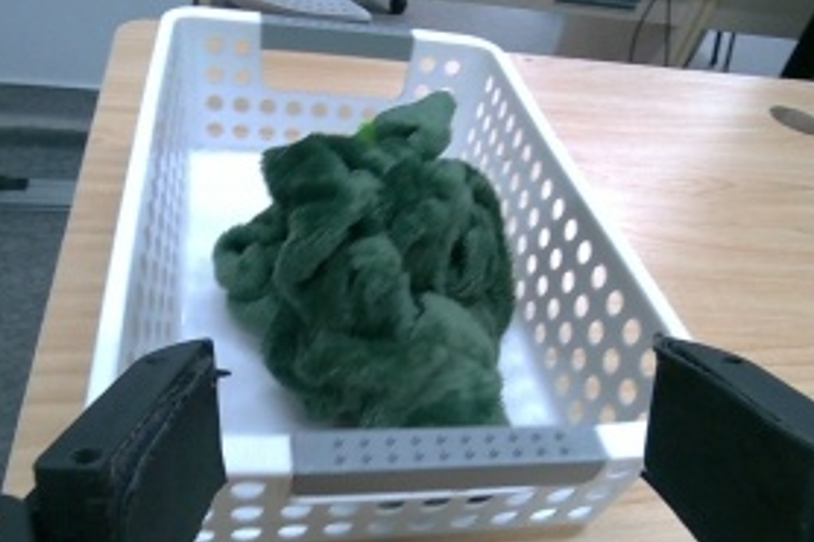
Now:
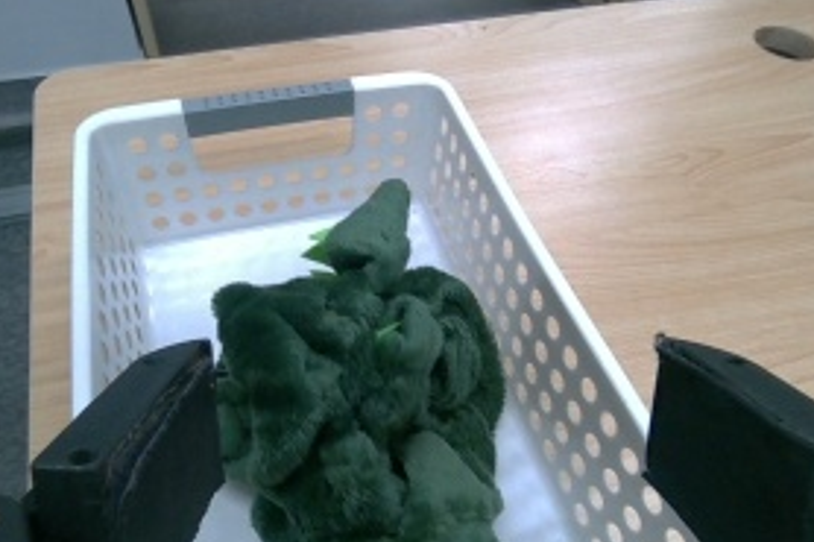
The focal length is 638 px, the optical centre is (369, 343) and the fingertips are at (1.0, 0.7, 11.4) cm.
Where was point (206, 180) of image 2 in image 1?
[266, 95]
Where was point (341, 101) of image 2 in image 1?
[401, 44]
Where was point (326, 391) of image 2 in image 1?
[365, 192]
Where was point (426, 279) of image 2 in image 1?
[460, 169]
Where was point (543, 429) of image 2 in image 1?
[547, 339]
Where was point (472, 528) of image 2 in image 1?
[476, 366]
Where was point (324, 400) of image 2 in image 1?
[362, 198]
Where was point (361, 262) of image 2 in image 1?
[407, 131]
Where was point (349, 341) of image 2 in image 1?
[390, 167]
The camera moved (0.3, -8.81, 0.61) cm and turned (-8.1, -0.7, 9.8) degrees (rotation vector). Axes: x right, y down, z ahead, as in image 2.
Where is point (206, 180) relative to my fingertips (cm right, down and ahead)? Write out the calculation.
Same point in image 1: (266, 95)
Lens distortion: small
Without the rotation = (266, 95) rotated by (8.1, 0.7, -9.8) degrees = (216, 8)
Parallax in y = 8 - 180 = -172 px
Pixels from centre = 8 - 343 = -335 px
Depth = (focal length · move down - pixels from centre · move ahead) / parallax = (638 · (-8.81) - (-335) · 0.61) / (-172) = (-5620.78 - (-204.35)) / (-172) = -5416.43 / (-172) = 31.5 cm
Right of the camera = (x - centre x) · depth / focal length = (206 - 369) · 31.5 / 638 = -8.0 cm
Down from the camera = (y - centre y) · depth / focal length = (180 - 343) · 31.5 / 638 = -8.0 cm
Offset = (right, down, depth) - fingertips = (-8.0, -8.0, 31.5) - (1.0, 0.7, 11.4) = (-9.0, -8.7, 20.1) cm
Between the fingers? no
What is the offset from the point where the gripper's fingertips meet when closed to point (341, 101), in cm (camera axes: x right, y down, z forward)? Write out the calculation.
Same point in image 1: (401, 44)
Lens distortion: small
Without the rotation = (401, 44) rotated by (8.1, 0.7, -9.8) degrees = (348, -76)
Parallax in y = -76 - 101 = -177 px
Pixels from centre = -76 - 343 = -419 px
Depth = (focal length · move down - pixels from centre · move ahead) / parallax = (638 · (-8.81) - (-419) · 0.61) / (-177) = (-5620.78 - (-255.59)) / (-177) = -5365.19 / (-177) = 30.3 cm
Right of the camera = (x - centre x) · depth / focal length = (341 - 369) · 30.3 / 638 = -1.3 cm
Down from the camera = (y - centre y) · depth / focal length = (101 - 343) · 30.3 / 638 = -11.5 cm
Offset = (right, down, depth) - fingertips = (-1.3, -11.5, 30.3) - (1.0, 0.7, 11.4) = (-2.3, -12.2, 18.9) cm
Between the fingers? no
